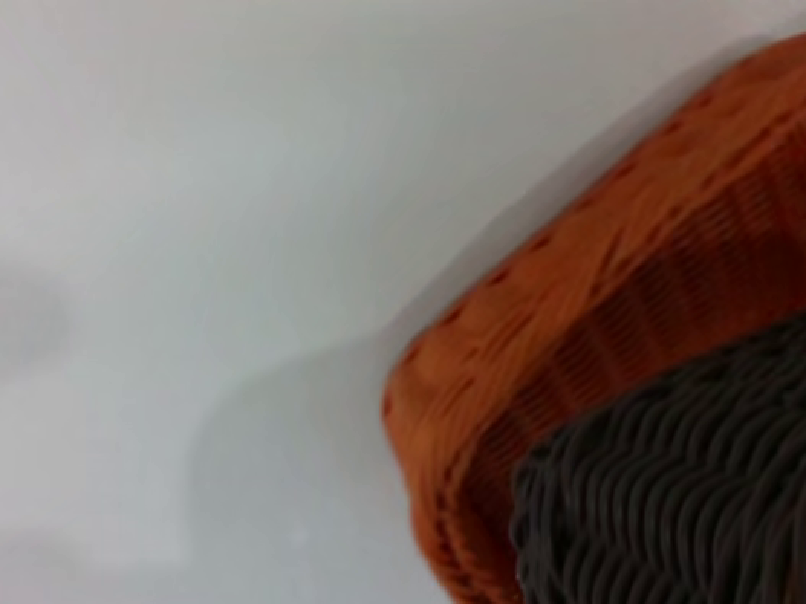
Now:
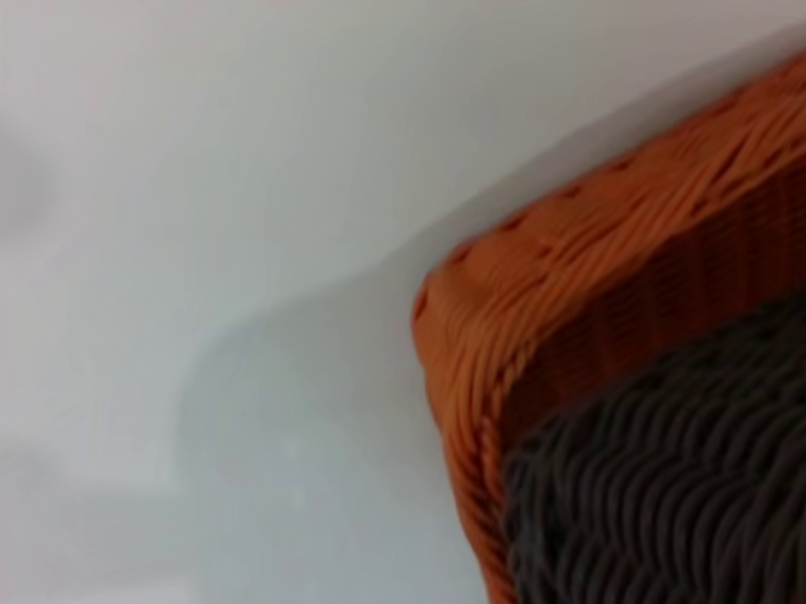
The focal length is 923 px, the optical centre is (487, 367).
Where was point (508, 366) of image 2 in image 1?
[452, 465]
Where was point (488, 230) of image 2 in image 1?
[436, 321]
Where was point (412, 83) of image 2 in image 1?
[336, 217]
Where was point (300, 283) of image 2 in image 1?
[277, 406]
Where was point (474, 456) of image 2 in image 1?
[442, 545]
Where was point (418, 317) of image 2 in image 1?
[386, 415]
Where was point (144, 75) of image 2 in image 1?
[100, 273]
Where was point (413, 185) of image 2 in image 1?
[359, 300]
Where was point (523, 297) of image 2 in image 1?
[459, 398]
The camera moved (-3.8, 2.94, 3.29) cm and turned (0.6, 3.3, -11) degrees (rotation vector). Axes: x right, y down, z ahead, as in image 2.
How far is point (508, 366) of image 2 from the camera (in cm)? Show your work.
Match in image 1: (452, 465)
Lens distortion: small
Without the rotation = (452, 465) rotated by (-0.6, -3.3, 11) degrees = (380, 462)
Disparity in x = 380 - 508 = -128 px
Pixels from centre = 380 - 487 = -107 px
Depth = (focal length · move right - pixels from centre · move ahead) / disparity = (923 · (-3.8) - (-107) · 3.29) / (-128) = (-3507.4 - (-352.03)) / (-128) = -3155.37 / (-128) = 24.7 cm
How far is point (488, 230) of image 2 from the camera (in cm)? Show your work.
Match in image 1: (436, 321)
Lens distortion: small
Without the rotation = (436, 321) rotated by (-0.6, -3.3, 11) degrees = (392, 316)
Disparity in x = 392 - 488 = -96 px
Pixels from centre = 392 - 487 = -95 px
Depth = (focal length · move right - pixels from centre · move ahead) / disparity = (923 · (-3.8) - (-95) · 3.29) / (-96) = (-3507.4 - (-312.55)) / (-96) = -3194.85 / (-96) = 33.3 cm
